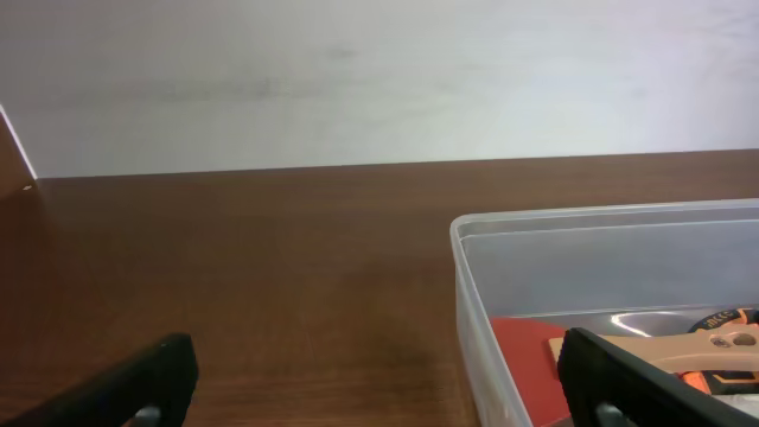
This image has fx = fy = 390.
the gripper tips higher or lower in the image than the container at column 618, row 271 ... lower
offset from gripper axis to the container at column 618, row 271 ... 19.1 centimeters right, then 10.4 centimeters down
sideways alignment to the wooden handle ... 22.0 centimeters right
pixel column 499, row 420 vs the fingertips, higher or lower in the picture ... lower
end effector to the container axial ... 18.6 centimeters
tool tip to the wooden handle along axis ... 11.3 centimeters
